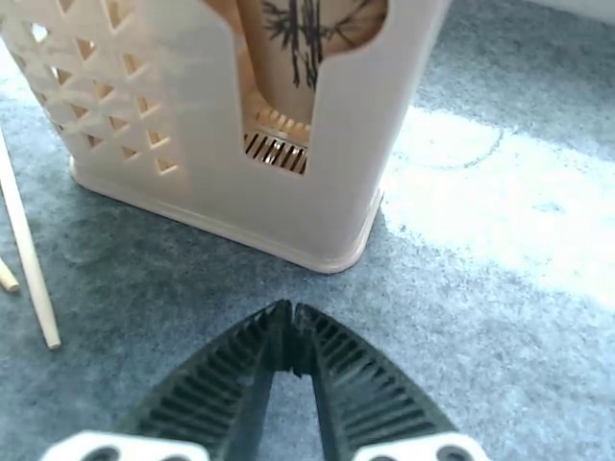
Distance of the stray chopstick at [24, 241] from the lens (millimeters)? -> about 176 mm
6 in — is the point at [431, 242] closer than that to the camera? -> no
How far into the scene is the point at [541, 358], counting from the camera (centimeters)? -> about 17.7 cm
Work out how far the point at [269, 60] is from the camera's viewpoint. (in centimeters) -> about 12.0 cm
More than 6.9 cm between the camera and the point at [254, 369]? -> yes
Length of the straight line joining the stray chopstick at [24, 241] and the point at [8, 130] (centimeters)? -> about 7.1 cm
